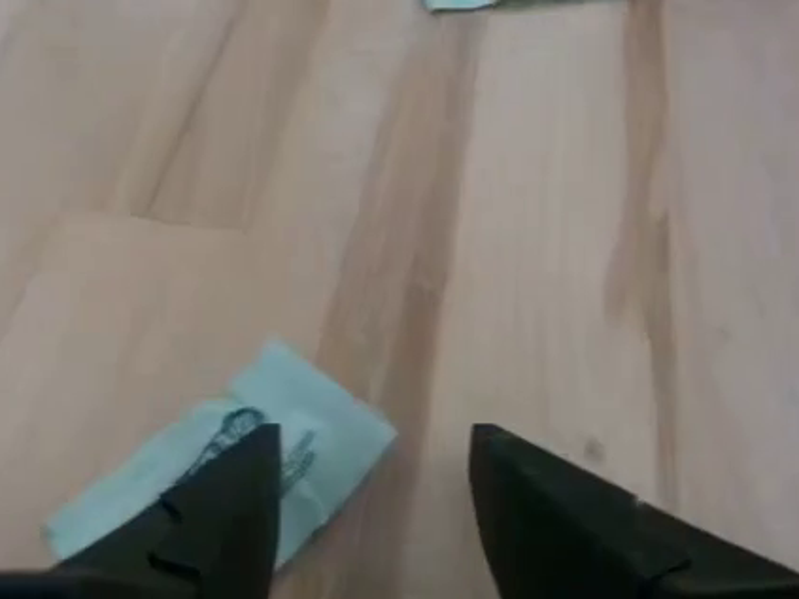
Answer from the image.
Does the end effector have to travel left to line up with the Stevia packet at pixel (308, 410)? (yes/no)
Yes

